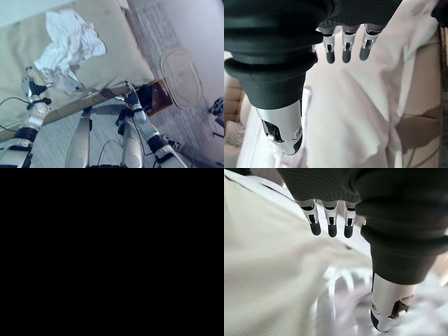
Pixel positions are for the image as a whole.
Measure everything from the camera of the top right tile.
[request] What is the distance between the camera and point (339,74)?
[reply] Around 31.5 centimetres.
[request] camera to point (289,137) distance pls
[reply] Around 9.2 centimetres.
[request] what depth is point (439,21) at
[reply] Around 29.7 centimetres.
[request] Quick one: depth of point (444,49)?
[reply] Around 31.3 centimetres.
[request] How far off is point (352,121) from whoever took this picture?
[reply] Around 28.2 centimetres.
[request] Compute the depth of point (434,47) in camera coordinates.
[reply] Around 32.3 centimetres.
